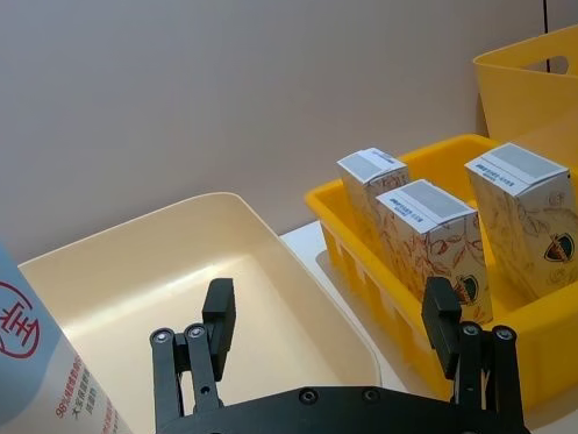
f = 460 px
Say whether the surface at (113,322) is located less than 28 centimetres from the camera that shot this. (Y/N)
N.
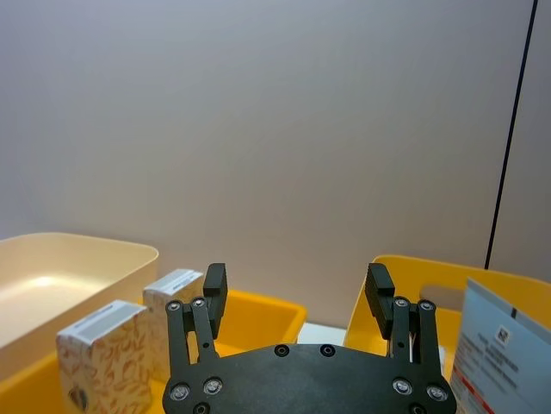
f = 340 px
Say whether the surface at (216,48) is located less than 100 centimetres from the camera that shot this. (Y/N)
Y.
